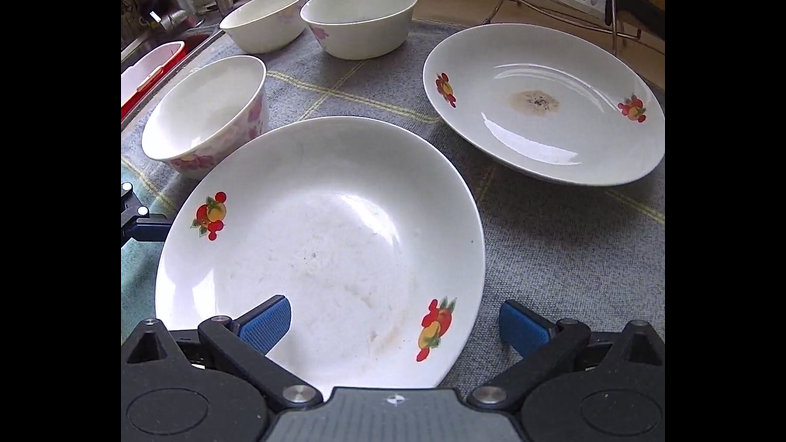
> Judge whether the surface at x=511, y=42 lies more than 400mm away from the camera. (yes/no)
No.
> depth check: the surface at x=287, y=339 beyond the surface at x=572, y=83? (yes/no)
No.
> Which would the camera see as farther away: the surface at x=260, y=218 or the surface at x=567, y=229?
The surface at x=260, y=218.
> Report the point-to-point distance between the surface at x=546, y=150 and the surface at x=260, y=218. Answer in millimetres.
189mm.
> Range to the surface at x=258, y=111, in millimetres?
198mm.
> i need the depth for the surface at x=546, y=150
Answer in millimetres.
189mm.
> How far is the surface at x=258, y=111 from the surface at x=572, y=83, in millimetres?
244mm.
